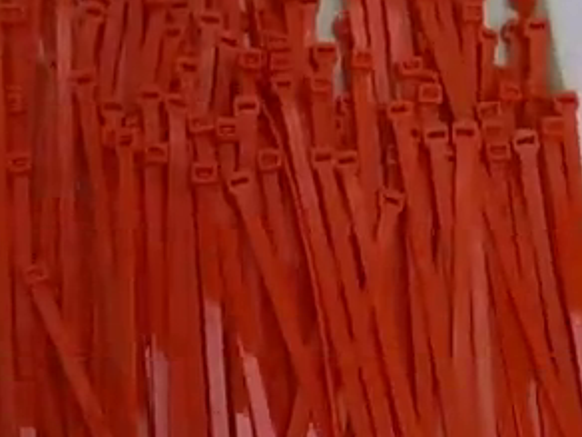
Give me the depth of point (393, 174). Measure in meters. 0.298 meters.
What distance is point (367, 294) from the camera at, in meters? 0.276 meters.
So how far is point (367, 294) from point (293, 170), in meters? 0.051 meters.
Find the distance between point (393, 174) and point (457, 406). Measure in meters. 0.087 meters.
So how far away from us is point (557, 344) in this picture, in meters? 0.287 meters.
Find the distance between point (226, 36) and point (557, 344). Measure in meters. 0.166 meters.
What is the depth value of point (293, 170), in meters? 0.285 meters.
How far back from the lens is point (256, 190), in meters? 0.283 meters.
